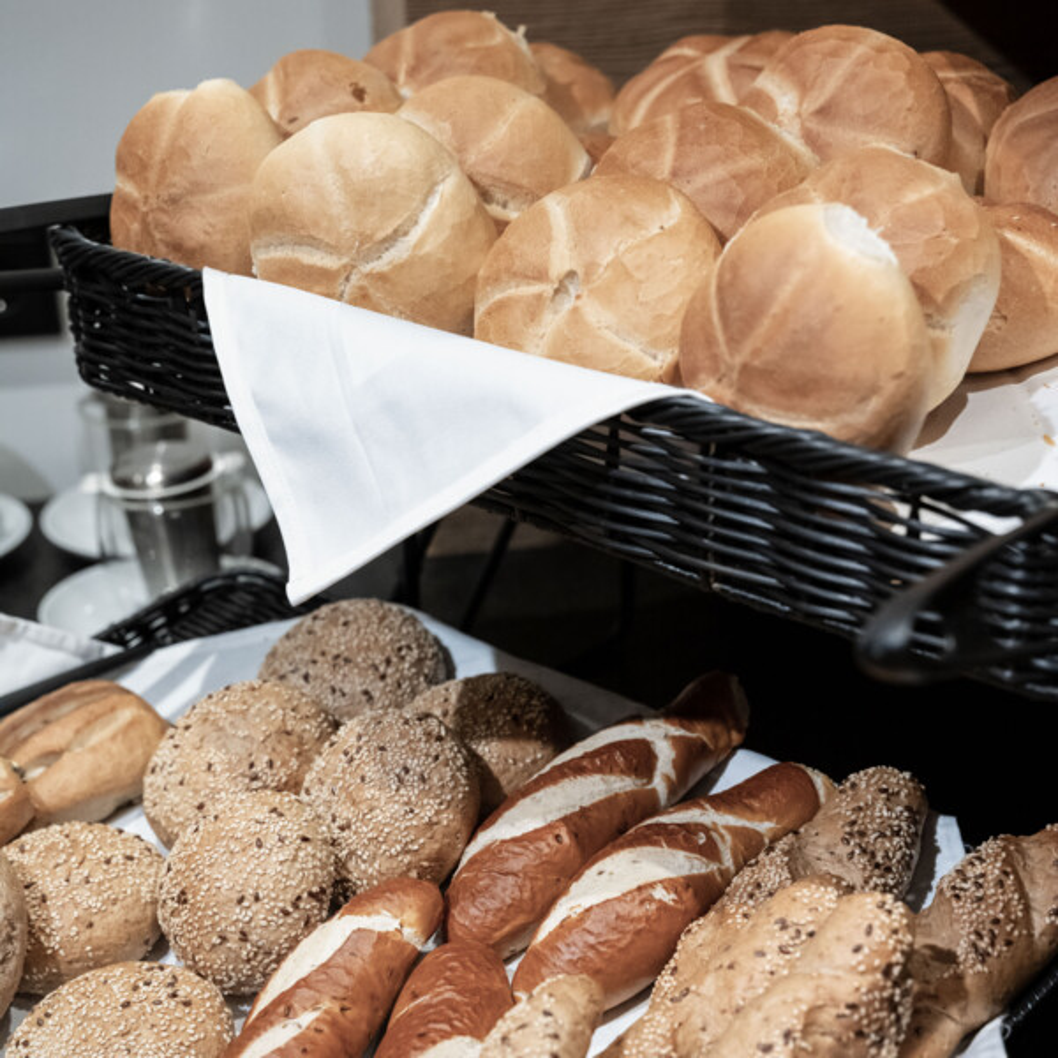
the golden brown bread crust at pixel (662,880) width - 44 millimeters.
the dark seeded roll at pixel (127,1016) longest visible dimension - 83 millimeters.
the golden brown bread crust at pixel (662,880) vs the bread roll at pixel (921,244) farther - The golden brown bread crust.
